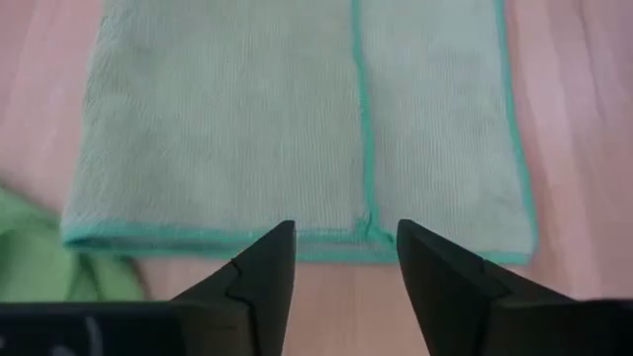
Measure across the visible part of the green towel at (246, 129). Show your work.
Physical size ≈ 24.5 cm
Edges: (85, 129), (515, 131)
Apparent size = √((515 − 85)² + (131 − 129)²) = 430 px
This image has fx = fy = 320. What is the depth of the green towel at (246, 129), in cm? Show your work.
Distance from the camera = focal length × physical size ÷ apparent size = 320 × 24.5 ÷ 430 = 18.2 cm
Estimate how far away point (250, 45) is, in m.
0.189
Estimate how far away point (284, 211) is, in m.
0.168
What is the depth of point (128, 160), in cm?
16.7
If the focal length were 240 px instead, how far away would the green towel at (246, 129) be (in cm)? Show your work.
Distance from the camera = focal length × physical size ÷ apparent size = 240 × 24.5 ÷ 430 = 13.7 cm
